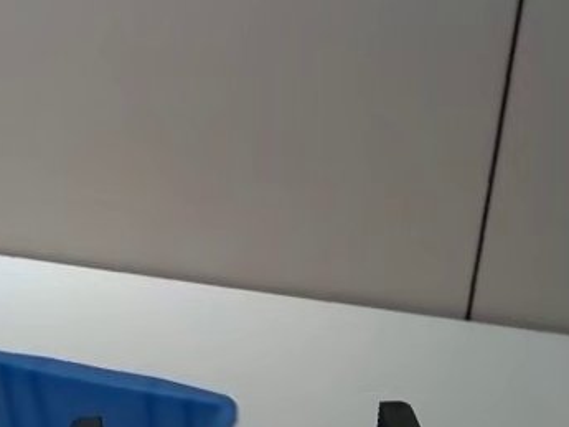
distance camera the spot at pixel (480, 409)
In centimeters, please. 45.4 cm, roughly.
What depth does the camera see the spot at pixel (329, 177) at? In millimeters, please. 558 mm or so.
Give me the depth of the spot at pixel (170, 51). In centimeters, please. That's 55.2 cm.
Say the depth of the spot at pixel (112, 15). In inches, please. 21.8 in from the camera.
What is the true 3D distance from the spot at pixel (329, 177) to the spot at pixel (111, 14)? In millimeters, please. ~231 mm
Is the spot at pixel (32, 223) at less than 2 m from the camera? yes
